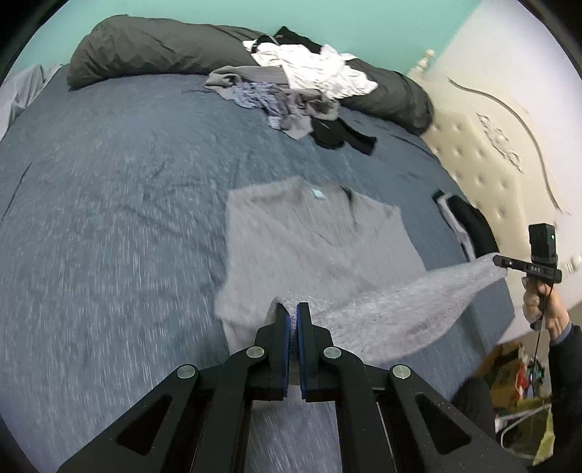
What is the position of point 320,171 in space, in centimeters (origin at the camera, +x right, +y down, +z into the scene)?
(7.2, -19.3, 53.4)

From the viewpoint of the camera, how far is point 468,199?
0.871 m

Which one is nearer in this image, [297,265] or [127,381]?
[127,381]

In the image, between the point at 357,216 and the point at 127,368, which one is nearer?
the point at 127,368

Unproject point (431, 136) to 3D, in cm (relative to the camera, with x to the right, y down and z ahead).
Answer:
(80.5, -64.4, 99.2)

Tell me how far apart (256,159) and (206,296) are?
32.0 centimetres

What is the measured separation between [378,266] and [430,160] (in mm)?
897

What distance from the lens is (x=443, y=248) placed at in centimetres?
61.0

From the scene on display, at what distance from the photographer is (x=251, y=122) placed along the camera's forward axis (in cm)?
54.1

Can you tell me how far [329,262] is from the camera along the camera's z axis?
39.3cm

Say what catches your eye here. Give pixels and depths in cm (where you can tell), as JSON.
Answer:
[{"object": "dark pillows", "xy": [145, 51]}, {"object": "tufted headboard", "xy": [483, 146]}, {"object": "folded dark garment", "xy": [465, 226], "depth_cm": 64.2}, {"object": "blue bed", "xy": [109, 204], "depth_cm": 28.2}, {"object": "grey knit V-neck sweater", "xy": [313, 244], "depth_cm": 39.9}]

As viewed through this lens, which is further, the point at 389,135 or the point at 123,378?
the point at 389,135

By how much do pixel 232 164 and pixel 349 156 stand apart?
1.267 ft

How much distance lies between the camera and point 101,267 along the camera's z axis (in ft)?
0.775

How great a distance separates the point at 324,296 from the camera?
1.178 feet

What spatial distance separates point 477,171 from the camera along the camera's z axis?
2.596 feet

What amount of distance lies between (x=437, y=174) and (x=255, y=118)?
0.880m

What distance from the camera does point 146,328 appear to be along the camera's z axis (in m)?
0.236
